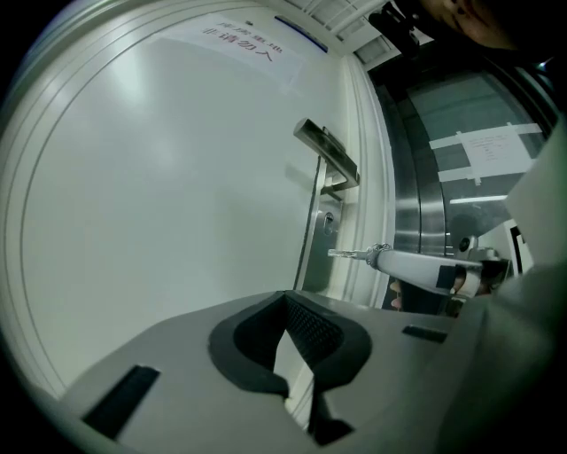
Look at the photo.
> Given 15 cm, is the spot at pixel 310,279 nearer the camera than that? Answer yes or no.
No
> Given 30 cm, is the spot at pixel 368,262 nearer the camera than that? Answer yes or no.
Yes
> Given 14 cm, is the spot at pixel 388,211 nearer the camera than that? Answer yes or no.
No
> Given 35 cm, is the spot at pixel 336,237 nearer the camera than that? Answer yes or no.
Yes
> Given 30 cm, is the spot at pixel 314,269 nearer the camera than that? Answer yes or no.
Yes
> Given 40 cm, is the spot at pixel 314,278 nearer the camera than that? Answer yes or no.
Yes
